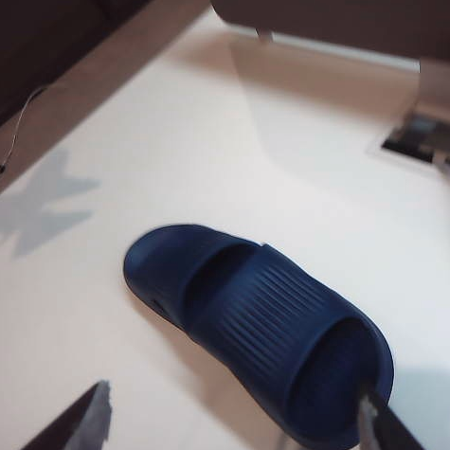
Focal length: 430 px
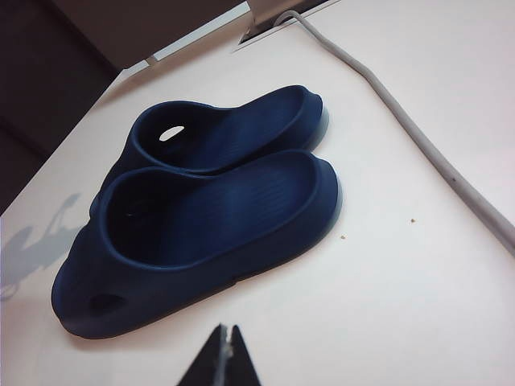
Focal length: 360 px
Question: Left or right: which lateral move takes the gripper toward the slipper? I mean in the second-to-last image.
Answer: right

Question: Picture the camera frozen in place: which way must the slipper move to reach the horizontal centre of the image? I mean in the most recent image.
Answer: right

